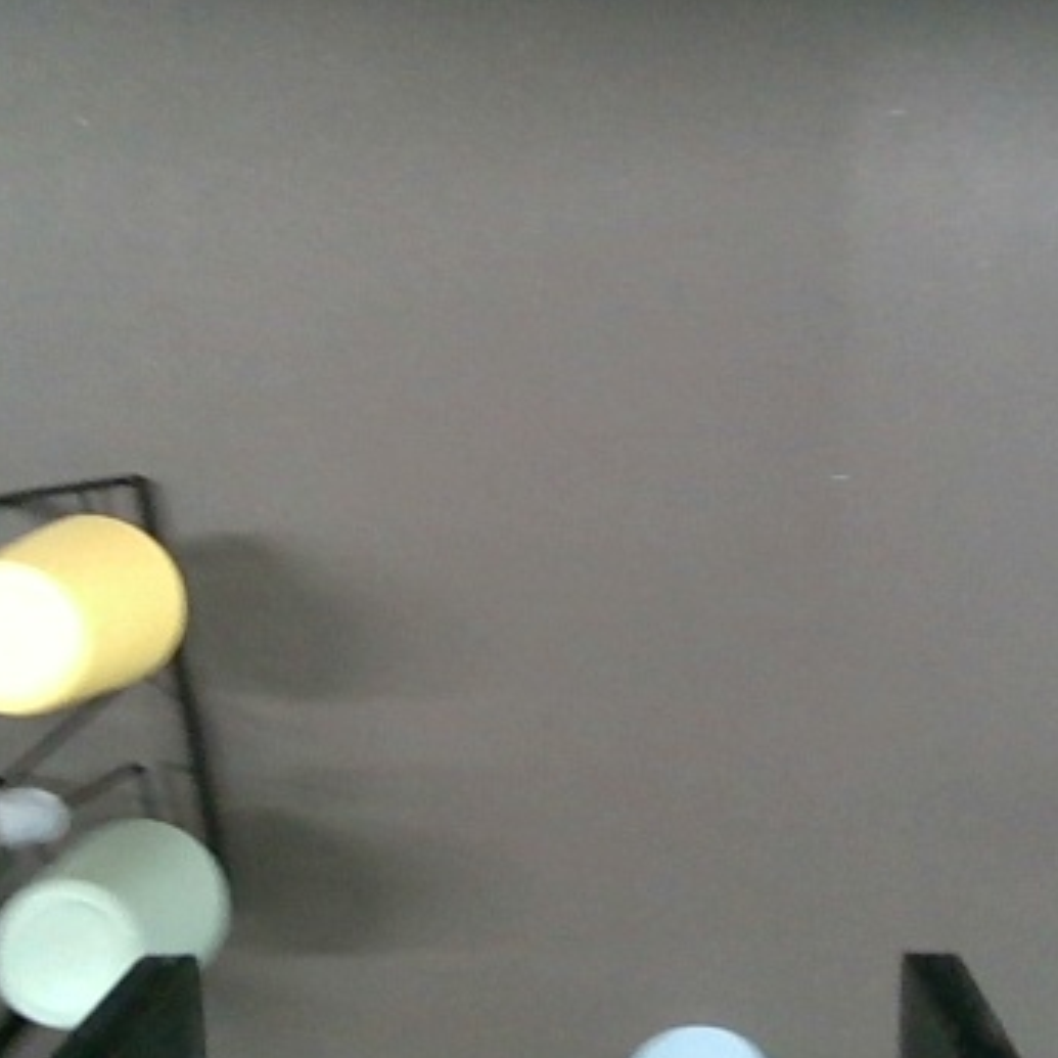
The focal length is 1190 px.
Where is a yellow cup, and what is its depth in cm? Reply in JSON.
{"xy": [69, 617], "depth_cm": 45.4}
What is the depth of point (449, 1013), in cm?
63.1
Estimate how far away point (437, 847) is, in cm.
61.3
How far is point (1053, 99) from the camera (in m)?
0.551
